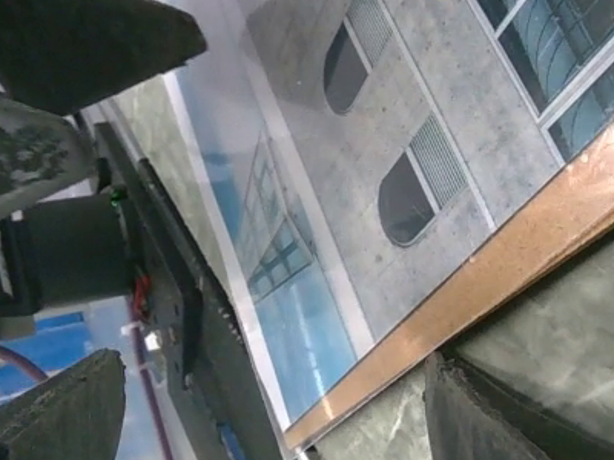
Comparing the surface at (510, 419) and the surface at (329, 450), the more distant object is the surface at (329, 450).
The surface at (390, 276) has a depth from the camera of 156 millimetres.
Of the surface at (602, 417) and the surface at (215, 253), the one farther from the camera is the surface at (215, 253).
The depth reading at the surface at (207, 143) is 265 millimetres.
